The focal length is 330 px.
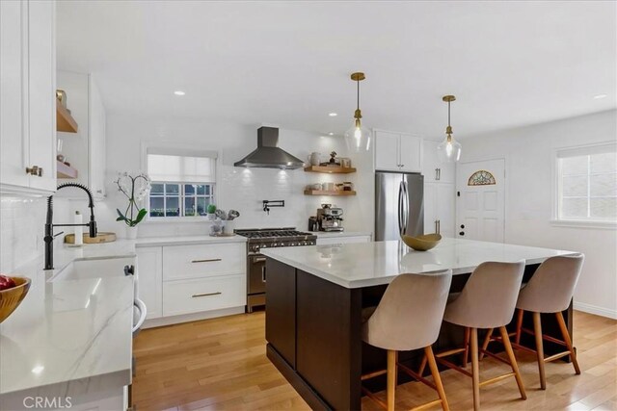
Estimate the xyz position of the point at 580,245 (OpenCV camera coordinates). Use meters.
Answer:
(3.37, 0.50, 4.12)

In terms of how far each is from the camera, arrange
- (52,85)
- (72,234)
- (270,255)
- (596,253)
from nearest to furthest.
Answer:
(52,85) < (270,255) < (72,234) < (596,253)

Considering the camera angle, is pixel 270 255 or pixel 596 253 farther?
pixel 596 253

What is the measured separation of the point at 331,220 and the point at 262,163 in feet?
4.50

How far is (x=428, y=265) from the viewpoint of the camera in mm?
2111

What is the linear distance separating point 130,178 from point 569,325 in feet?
15.4

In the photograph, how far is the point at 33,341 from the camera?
0.88 meters

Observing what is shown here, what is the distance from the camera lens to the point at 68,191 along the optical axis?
2.74 m

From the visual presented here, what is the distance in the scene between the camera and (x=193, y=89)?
3168mm

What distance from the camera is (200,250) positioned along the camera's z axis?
3795 millimetres

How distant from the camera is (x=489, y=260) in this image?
226 cm

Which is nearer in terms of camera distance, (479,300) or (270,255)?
(479,300)

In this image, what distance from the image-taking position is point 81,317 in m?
1.07

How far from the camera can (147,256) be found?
354 centimetres

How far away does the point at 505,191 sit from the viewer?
16.3ft

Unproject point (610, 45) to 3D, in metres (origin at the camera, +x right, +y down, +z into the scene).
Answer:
(2.09, -1.11, 2.31)

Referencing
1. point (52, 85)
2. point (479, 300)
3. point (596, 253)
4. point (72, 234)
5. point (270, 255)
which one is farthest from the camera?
point (596, 253)

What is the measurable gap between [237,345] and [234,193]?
213 cm

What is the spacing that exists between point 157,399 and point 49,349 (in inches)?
67.3

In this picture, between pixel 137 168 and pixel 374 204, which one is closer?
pixel 137 168

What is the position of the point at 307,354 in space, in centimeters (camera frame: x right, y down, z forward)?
(-1, 100, 223)

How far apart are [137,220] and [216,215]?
932 mm

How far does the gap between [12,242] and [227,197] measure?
2.83 metres
